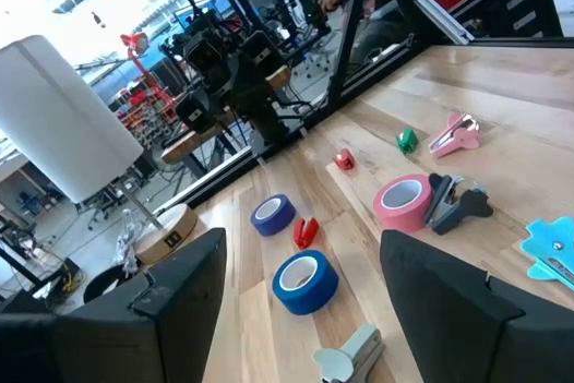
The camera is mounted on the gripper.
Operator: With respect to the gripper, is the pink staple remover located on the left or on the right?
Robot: right
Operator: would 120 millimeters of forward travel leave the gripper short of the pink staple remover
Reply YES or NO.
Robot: YES
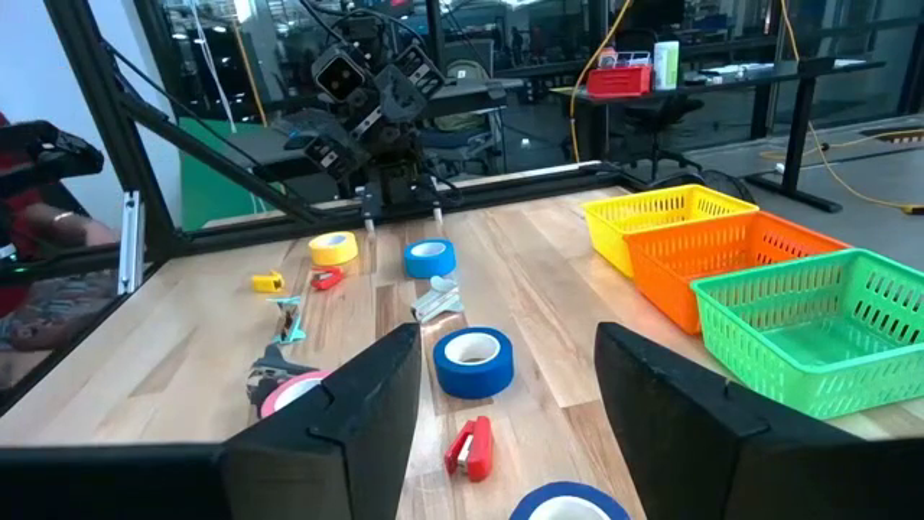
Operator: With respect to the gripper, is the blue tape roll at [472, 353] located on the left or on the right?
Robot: left
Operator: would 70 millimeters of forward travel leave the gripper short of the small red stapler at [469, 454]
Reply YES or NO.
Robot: YES
